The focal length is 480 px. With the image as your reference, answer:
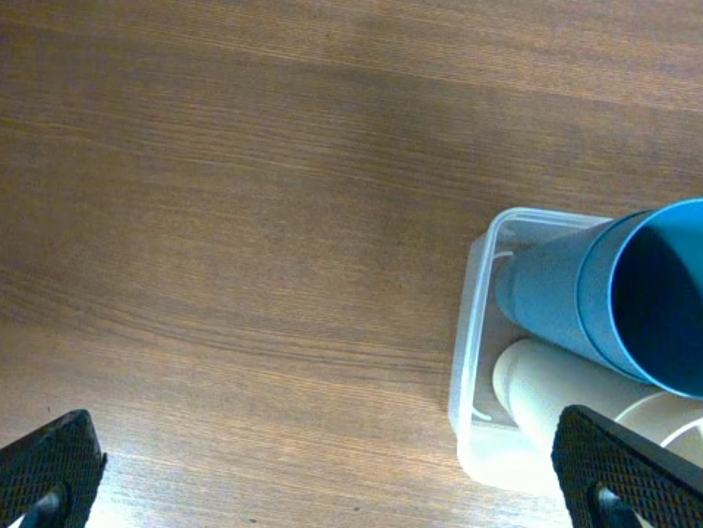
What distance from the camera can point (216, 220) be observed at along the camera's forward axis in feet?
1.38

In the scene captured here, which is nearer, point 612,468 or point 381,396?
point 612,468

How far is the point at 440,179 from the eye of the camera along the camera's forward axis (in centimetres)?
42.4

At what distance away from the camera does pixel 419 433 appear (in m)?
0.41

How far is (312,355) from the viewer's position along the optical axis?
0.41m

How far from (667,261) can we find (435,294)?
0.18 m

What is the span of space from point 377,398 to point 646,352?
20.8cm

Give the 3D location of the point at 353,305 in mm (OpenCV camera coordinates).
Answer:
(1, 37, 417)

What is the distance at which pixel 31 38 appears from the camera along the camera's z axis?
42.8 cm

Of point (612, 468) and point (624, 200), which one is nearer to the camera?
point (612, 468)

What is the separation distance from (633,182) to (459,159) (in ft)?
0.50

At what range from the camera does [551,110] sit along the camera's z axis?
0.43 meters

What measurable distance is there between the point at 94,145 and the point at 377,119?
0.848ft

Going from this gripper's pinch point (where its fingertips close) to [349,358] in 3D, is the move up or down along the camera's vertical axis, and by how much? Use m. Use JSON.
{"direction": "down", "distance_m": 0.048}

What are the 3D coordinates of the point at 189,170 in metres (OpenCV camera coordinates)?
(-0.146, -0.084, 0.423)

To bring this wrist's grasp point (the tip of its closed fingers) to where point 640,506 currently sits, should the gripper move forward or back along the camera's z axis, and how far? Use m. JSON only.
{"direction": "back", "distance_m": 0.022}

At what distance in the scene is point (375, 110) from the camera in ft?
1.40

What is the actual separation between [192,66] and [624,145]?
1.290 feet

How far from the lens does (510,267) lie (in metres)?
0.38

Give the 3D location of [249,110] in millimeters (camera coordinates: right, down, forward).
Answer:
(-92, -138, 426)

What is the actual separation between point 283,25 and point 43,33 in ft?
0.74

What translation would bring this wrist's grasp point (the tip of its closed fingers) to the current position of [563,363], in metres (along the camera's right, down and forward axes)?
(0.148, 0.033, 0.231)

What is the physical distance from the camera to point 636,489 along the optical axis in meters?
0.07

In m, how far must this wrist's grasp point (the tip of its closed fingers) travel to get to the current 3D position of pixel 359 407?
0.33
